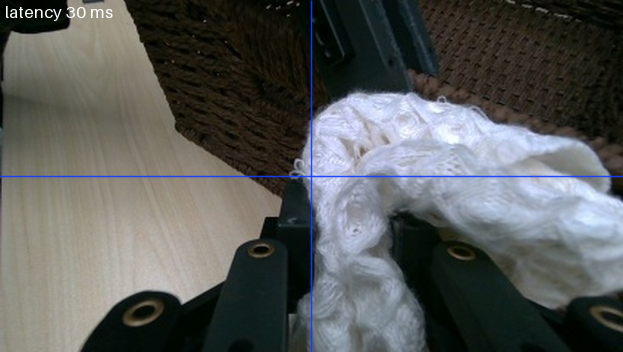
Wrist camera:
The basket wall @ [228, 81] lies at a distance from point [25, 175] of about one hundred sixty-two millimetres.
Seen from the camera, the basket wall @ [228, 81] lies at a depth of one hundred sixty-six millimetres.
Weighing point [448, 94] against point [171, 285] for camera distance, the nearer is point [448, 94].
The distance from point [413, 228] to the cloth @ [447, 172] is fifteen millimetres.
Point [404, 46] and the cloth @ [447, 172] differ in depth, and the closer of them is the cloth @ [447, 172].
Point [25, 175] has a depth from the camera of two hundred twelve millimetres.
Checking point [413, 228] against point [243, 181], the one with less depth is point [413, 228].
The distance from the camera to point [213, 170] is two hundred twenty-three millimetres.
